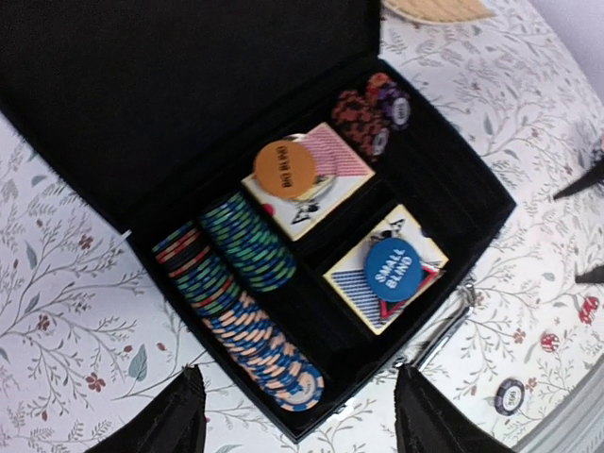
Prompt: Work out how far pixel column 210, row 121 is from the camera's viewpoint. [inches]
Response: 9.0

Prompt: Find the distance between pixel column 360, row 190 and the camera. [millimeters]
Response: 268

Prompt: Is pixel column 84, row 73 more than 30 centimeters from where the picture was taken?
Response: no

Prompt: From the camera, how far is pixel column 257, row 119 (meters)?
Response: 0.251

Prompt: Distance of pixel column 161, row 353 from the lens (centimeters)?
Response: 23.5

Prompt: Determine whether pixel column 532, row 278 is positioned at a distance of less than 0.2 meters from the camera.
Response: no

